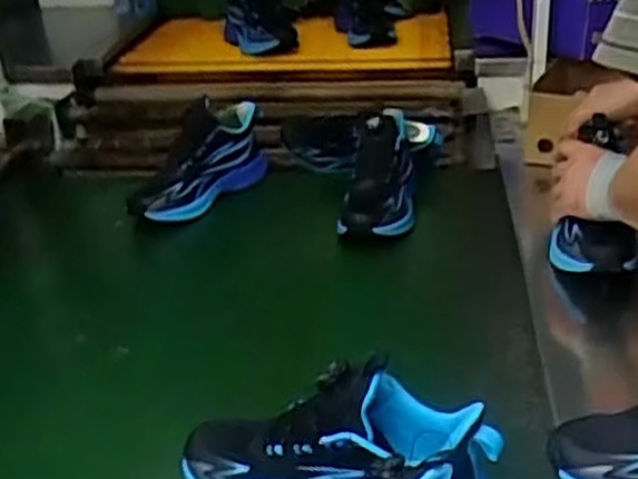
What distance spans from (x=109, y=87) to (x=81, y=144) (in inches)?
5.86

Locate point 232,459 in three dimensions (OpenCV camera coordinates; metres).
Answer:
(-0.068, 0.173, 0.649)

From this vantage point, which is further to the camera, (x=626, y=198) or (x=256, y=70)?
(x=256, y=70)

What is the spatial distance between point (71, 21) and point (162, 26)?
19.5 centimetres

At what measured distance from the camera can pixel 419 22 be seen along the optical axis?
1641 millimetres

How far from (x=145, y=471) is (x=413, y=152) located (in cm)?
65.9

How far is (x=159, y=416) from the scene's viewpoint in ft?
2.663

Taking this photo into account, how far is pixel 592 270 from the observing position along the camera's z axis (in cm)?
86.6

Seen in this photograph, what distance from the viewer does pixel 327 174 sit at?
50.79 inches

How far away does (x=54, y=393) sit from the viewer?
1156 millimetres

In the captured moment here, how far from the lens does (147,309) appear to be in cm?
119.9

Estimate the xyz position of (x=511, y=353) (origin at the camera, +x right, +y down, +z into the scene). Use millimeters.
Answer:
(196, 116, 819)

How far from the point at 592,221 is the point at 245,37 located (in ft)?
2.699

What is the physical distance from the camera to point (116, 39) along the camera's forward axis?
176.5cm

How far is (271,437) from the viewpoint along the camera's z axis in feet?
2.094

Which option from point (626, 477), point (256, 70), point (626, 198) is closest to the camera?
point (626, 477)

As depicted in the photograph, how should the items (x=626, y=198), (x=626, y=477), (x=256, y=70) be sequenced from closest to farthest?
(x=626, y=477)
(x=626, y=198)
(x=256, y=70)

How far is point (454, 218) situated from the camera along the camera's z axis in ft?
3.785

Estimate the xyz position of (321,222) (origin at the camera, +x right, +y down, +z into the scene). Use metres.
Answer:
(0.004, -0.025, 1.194)

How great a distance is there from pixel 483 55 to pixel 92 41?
86.3 cm

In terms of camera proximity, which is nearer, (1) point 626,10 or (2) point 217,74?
(1) point 626,10

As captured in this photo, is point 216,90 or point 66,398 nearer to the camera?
point 66,398

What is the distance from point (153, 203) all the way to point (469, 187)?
1.505 ft
